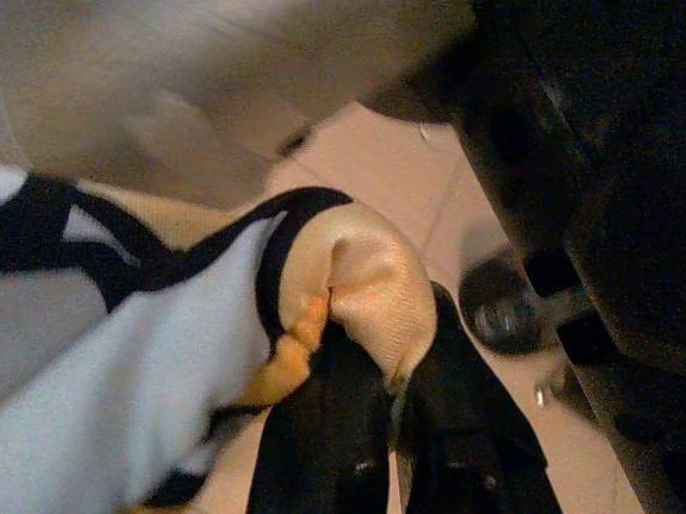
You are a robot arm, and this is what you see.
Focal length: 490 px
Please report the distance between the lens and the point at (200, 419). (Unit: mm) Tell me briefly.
About 61 mm from the camera.

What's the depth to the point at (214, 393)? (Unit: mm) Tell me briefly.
About 61 mm.

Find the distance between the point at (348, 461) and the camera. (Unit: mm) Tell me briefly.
It's roughly 57 mm from the lens.

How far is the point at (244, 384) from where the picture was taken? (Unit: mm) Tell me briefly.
It's 64 mm away.

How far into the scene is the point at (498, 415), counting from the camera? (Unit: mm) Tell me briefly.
About 63 mm.

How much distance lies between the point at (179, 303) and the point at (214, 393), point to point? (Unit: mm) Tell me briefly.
Around 12 mm.

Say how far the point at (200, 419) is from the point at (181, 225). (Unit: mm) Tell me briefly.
It comes to 31 mm.

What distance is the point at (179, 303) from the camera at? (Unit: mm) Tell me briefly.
It's 61 mm away.

